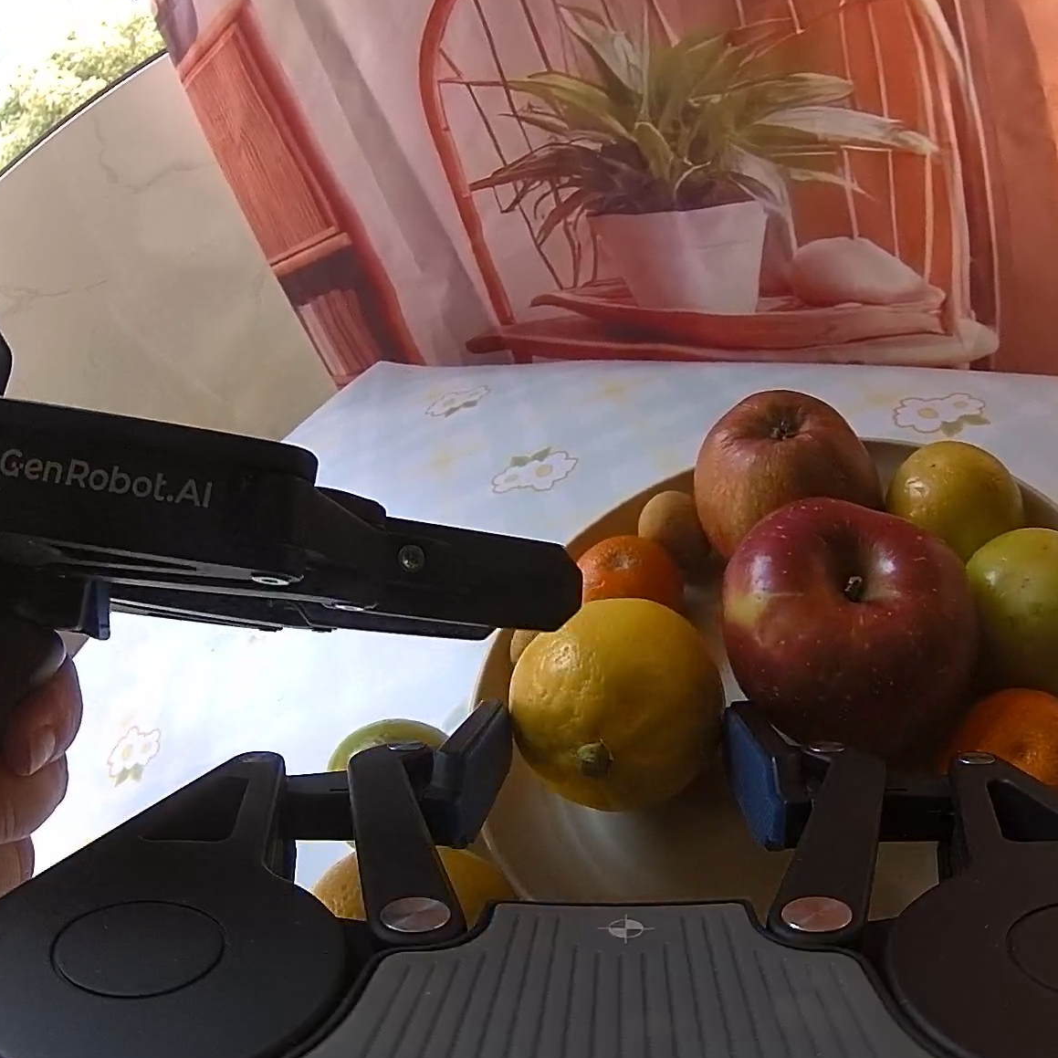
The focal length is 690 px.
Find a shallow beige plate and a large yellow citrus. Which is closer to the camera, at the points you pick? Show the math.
Shallow beige plate: at (692, 850), depth ≈ 17.0 cm
Large yellow citrus: at (615, 701), depth ≈ 12.4 cm
Compare the depths: 12.4 < 17.0
Closer to the camera: large yellow citrus
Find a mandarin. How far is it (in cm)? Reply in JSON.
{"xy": [1021, 726], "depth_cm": 13.0}
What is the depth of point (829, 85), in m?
0.32
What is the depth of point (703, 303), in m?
0.47
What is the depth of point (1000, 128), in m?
0.29
